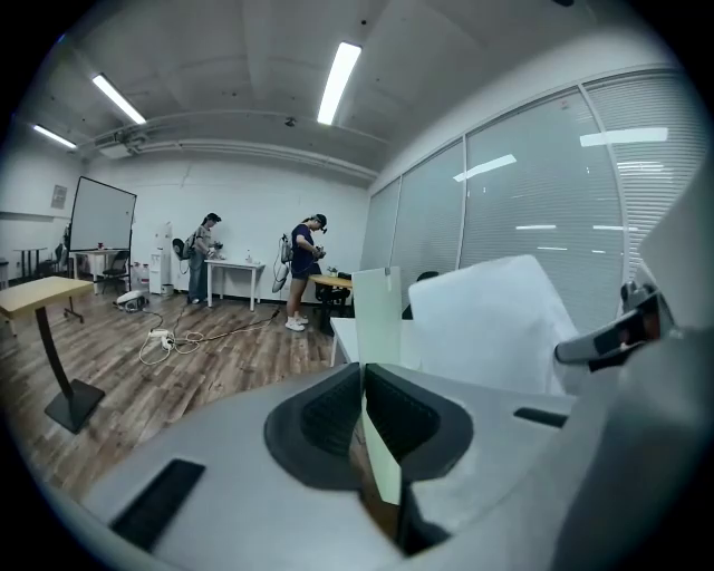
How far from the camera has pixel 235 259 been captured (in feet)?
8.552

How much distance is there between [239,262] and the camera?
8.157 ft

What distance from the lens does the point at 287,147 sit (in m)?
2.166

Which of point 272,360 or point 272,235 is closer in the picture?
point 272,360

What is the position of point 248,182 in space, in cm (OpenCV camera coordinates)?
(-204.0, -184.1, 247.5)

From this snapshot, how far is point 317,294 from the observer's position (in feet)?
9.305

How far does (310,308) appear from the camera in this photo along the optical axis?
3170 millimetres

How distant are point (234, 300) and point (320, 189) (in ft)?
8.669

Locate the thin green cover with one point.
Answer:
(379,325)

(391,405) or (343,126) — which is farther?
(343,126)

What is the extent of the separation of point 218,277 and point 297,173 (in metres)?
2.422

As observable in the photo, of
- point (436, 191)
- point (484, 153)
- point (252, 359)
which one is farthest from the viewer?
point (436, 191)

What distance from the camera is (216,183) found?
2.271 m

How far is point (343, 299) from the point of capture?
8.943 ft

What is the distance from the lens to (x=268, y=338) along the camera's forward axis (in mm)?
1759

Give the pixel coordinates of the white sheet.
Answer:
(495, 325)

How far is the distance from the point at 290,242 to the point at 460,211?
6.464 feet

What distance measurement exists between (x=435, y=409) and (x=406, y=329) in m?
0.723

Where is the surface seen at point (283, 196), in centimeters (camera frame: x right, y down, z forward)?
(-139.0, -157.7, 273.3)
